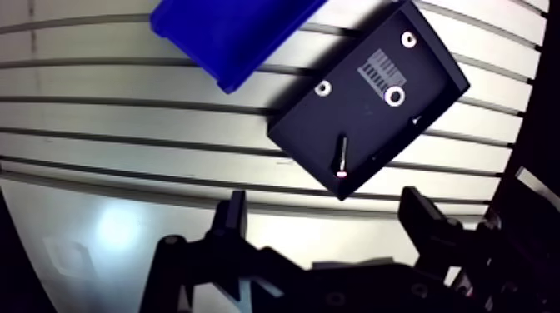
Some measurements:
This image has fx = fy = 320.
Q1. How far from the camera would you say the surface at column 434, row 145 is?
A1. 371 mm

Q2. Estimate the camera's range to the blue bin at column 228, row 34.
A2. 316 mm

Q3. I want the one farther from the camera, the surface at column 27, row 215 or the black tray at column 292, row 133.
A3. The surface at column 27, row 215

Q4. Tell me how far into the scene the dark bolt at column 342, row 156 sits, measured from the camera.
A4. 360 mm

Q5. Tell me the distance from the viewpoint to the surface at column 408, row 67.
A5. 321 mm

Q6. Depth-wise, the surface at column 102, row 73 or the surface at column 347, row 227: which comes first?
A6. The surface at column 102, row 73

Q7. Depth estimate for the surface at column 286, row 177, please.
A7. 393 mm

